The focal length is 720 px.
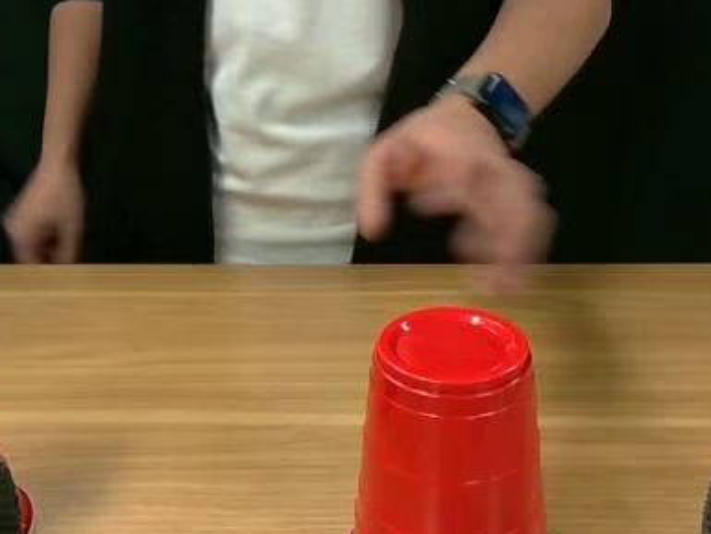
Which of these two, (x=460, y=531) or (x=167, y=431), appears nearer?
(x=460, y=531)

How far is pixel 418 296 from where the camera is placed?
583mm

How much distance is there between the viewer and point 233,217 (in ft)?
2.26

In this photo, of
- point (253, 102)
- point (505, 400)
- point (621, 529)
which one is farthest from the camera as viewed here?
point (253, 102)

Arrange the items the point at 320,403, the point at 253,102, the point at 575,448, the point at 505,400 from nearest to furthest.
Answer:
1. the point at 505,400
2. the point at 575,448
3. the point at 320,403
4. the point at 253,102

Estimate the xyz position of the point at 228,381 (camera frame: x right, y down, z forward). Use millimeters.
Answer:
(-85, 76, 482)

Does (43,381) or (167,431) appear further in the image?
(43,381)

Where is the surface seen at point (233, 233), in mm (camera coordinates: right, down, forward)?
(-118, -33, 695)

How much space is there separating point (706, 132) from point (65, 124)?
68.1 centimetres

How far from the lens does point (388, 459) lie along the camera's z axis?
0.28 metres

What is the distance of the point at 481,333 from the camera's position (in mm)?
294

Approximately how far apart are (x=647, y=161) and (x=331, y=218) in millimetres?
380

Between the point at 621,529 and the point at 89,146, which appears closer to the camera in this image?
the point at 621,529

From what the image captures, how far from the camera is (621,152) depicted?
0.80 meters

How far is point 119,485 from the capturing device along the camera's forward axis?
0.39 m

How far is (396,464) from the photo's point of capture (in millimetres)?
278

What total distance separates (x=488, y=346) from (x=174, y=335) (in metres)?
0.32

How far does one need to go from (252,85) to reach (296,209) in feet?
0.41

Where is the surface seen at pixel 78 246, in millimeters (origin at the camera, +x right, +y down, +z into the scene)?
(-279, -21, 721)

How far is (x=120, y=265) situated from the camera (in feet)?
2.19

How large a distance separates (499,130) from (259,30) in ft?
0.83

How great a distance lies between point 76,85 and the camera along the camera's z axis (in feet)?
2.26

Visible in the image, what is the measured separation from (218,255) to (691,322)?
0.43m
